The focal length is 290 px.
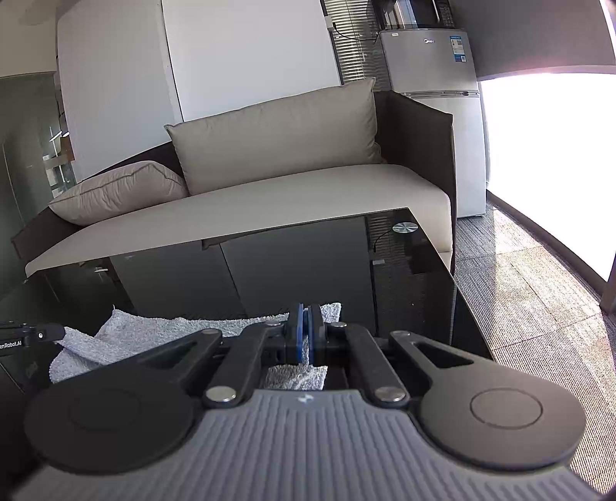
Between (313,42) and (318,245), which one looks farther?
(313,42)

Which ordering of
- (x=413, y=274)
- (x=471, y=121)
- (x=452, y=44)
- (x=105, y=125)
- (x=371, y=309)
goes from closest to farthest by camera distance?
1. (x=371, y=309)
2. (x=413, y=274)
3. (x=452, y=44)
4. (x=471, y=121)
5. (x=105, y=125)

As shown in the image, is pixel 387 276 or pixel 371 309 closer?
pixel 371 309

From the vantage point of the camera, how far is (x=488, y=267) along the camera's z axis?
1011mm

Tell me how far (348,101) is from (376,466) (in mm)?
1232

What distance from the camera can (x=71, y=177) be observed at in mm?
2682

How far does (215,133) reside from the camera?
3.866ft

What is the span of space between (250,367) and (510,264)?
1266 millimetres

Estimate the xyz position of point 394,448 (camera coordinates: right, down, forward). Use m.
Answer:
(0.016, 0.036, 0.040)

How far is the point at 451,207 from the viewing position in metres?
0.684

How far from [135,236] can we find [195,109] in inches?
39.16

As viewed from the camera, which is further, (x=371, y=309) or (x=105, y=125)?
(x=105, y=125)

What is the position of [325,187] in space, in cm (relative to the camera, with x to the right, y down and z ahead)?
(6.0, -17.0, 85.8)

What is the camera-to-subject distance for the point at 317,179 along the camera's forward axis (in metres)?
0.975

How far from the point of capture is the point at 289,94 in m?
1.385

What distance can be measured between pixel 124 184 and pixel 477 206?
6.190 feet

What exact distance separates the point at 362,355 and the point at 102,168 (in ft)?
7.272

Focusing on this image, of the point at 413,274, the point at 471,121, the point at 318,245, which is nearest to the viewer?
the point at 413,274

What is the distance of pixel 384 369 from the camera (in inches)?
2.57

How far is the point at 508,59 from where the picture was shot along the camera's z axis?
2.601 ft

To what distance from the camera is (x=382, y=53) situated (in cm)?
118.2

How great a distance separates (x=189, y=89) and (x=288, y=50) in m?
0.623

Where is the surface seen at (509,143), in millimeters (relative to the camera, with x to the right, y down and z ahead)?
(1090, -538, 1179)
